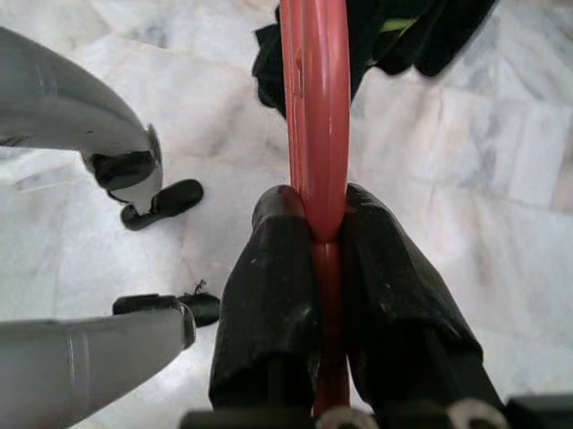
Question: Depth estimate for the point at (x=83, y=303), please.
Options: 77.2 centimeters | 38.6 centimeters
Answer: 77.2 centimeters

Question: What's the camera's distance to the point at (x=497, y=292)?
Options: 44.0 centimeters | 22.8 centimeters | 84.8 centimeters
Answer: 84.8 centimeters

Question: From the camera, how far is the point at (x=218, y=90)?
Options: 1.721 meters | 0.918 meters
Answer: 0.918 meters

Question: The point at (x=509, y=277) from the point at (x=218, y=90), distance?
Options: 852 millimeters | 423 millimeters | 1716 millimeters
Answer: 852 millimeters

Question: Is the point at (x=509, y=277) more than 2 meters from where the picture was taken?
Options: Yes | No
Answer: No

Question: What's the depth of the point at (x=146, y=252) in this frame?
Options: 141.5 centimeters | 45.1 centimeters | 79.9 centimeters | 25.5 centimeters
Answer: 79.9 centimeters

